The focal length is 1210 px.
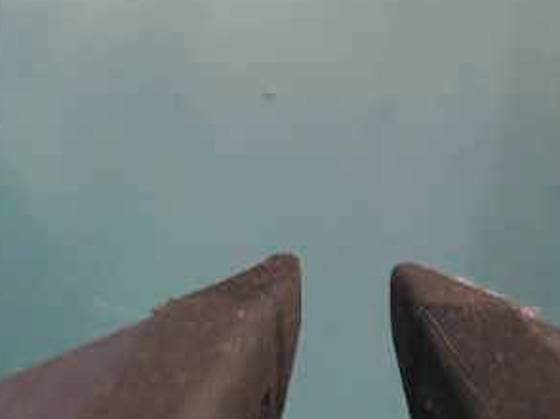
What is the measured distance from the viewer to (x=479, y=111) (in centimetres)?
30.2

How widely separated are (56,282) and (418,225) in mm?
86

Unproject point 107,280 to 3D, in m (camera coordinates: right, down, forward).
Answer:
(-0.040, 0.017, 0.281)

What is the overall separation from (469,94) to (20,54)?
11.3 cm

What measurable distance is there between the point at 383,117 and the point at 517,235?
0.04m

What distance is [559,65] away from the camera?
0.31 meters

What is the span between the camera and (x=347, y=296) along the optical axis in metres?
0.28

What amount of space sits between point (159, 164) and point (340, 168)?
0.143 ft

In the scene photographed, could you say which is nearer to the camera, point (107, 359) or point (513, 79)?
point (107, 359)

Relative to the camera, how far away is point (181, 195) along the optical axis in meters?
0.29

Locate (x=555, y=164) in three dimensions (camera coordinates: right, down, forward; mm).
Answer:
(68, -11, 297)

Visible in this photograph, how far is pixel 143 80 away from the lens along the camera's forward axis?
0.993ft

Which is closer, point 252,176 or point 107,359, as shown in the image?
point 107,359

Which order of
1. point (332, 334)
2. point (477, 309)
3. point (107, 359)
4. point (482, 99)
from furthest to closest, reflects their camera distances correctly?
point (482, 99) → point (332, 334) → point (477, 309) → point (107, 359)

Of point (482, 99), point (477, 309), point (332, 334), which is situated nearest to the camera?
point (477, 309)

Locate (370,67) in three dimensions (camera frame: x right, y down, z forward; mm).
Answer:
(23, -36, 306)

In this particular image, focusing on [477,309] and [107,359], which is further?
[477,309]

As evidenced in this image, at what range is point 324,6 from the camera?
1.027 ft

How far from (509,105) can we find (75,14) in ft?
0.37

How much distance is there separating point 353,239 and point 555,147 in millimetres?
57

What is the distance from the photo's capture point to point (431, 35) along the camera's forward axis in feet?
1.02

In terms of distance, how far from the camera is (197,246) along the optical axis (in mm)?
285

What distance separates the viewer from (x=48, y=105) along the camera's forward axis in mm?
299
